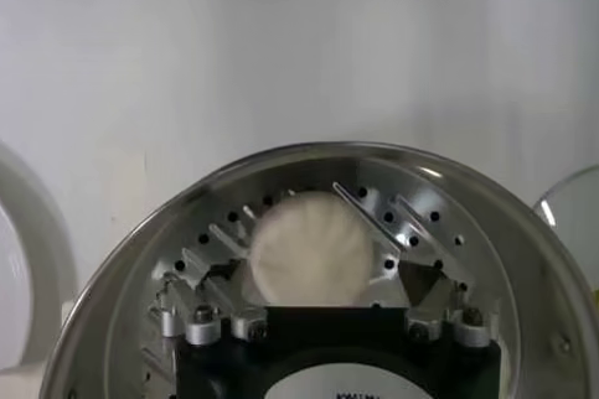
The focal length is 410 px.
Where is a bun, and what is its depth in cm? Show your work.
Location: (309, 253)
Opposite edges: (251, 248), (373, 248)
Size in the image = 373 − 251 = 122 px
Physical size ≈ 7.2 cm
Distance = focal length × physical size ÷ size in the image = 410 × 7.2 ÷ 122 = 24.2 cm
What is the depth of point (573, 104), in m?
0.45
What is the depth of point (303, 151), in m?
0.20
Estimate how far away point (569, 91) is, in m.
0.45
